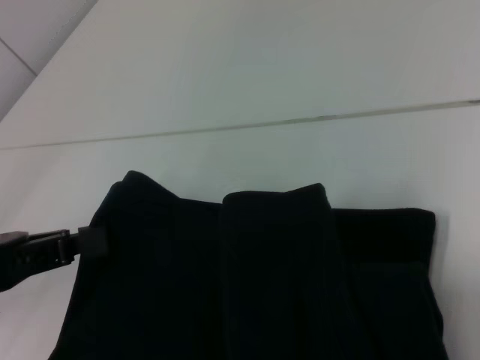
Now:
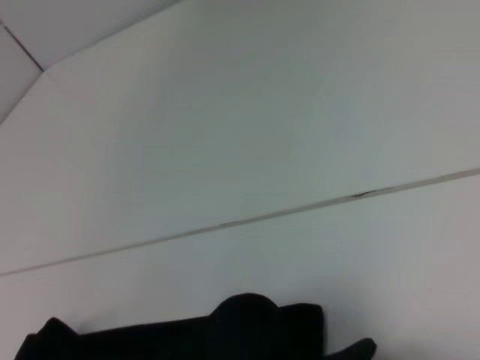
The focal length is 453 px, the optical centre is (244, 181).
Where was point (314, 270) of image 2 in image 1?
[412, 169]
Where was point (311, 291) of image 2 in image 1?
[406, 188]
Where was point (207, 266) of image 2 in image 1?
[300, 154]
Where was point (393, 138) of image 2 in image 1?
out of view
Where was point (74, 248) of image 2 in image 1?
[172, 124]
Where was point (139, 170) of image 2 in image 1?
[237, 55]
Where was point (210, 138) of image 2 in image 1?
[313, 28]
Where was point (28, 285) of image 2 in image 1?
[129, 151]
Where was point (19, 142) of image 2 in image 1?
[117, 18]
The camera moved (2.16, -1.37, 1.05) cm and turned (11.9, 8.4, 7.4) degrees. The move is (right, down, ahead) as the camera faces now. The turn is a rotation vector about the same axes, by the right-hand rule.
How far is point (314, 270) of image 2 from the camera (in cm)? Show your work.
In image 1: (412, 169)
Lens distortion: small
Corrected for the turn = (412, 169) rotated by (-11.9, -8.4, -7.4) degrees = (344, 246)
Parallax in x = 344 - 314 = 30 px
Pixels from centre = 344 - 244 = 100 px
Depth = (focal length * move right - pixels from centre * move ahead) / parallax = (453 * 2.16 - 100 * 1.05) / 30 = (978.48 - 105) / 30 = 873.48 / 30 = 29.1 cm
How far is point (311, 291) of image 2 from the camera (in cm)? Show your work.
In image 1: (406, 188)
Lens distortion: small
Corrected for the turn = (406, 188) rotated by (-11.9, -8.4, -7.4) degrees = (342, 265)
Parallax in x = 342 - 311 = 31 px
Pixels from centre = 342 - 244 = 98 px
Depth = (focal length * move right - pixels from centre * move ahead) / parallax = (453 * 2.16 - 98 * 1.05) / 31 = (978.48 - 102.9) / 31 = 875.58 / 31 = 28.2 cm
